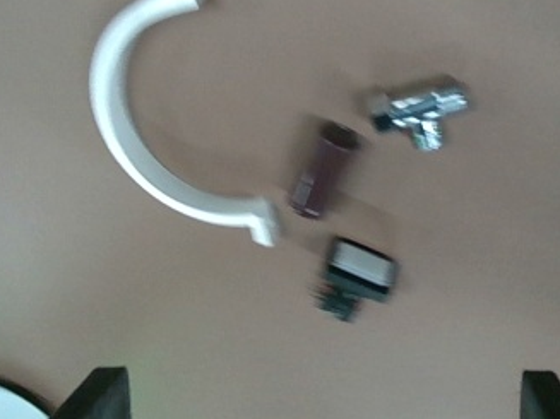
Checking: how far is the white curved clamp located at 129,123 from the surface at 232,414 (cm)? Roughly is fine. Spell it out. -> Twenty-nine centimetres.
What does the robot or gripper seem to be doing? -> Probably getting ready to pick up small parts
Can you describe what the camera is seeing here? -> A few small hardware-like parts are spread out on a plain tan surface, including a curved white piece, a dark brown cylinder, a shiny metal fitting and a small dark device with a pale rectangular face. Dark gripper parts show at the bottom corners. The picture is a little blurry.
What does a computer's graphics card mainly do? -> It produces the images that are shown on the screen.
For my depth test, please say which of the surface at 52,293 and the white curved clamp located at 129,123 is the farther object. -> The surface at 52,293.
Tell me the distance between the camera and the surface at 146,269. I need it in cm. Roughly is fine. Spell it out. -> Fifty-four centimetres.
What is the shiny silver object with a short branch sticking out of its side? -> It looks like a T-shaped metal pipe fitting or valve.
